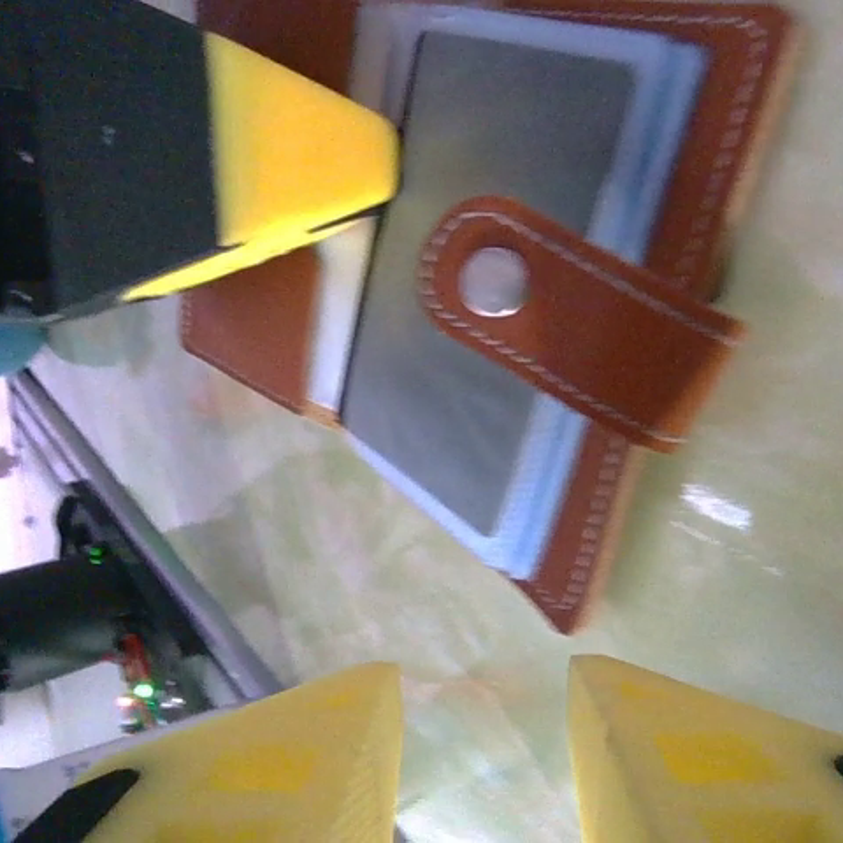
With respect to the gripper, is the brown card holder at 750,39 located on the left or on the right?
Right.
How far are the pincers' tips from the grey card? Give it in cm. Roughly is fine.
9 centimetres.
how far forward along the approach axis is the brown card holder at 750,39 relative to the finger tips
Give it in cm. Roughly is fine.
3 centimetres.
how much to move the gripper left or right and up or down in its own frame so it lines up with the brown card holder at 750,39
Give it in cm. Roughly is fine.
Right: 4 centimetres, up: 8 centimetres.
